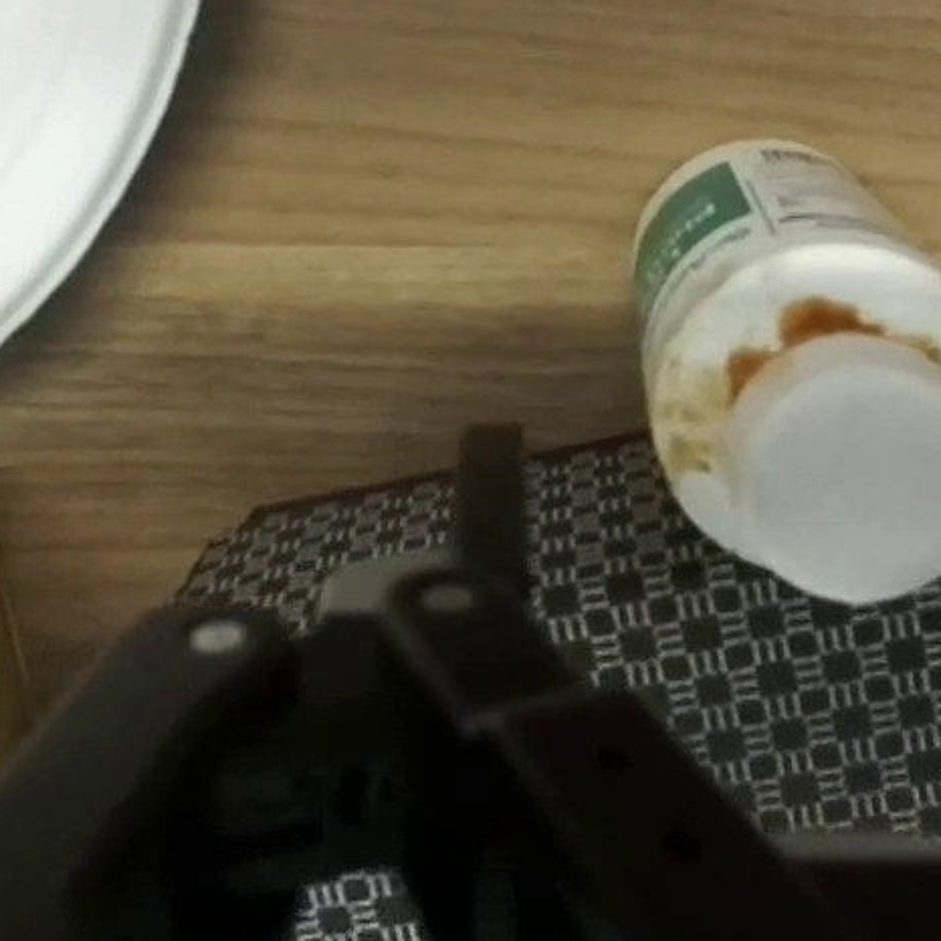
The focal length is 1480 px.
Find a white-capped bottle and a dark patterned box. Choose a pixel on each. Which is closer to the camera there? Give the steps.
White-capped bottle: pixel (812, 384), depth ≈ 15.4 cm
Dark patterned box: pixel (794, 705), depth ≈ 20.0 cm
Comparison: 15.4 < 20.0
Closer: white-capped bottle
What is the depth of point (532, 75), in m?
0.240
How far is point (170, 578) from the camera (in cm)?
26.8
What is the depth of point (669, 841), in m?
0.088
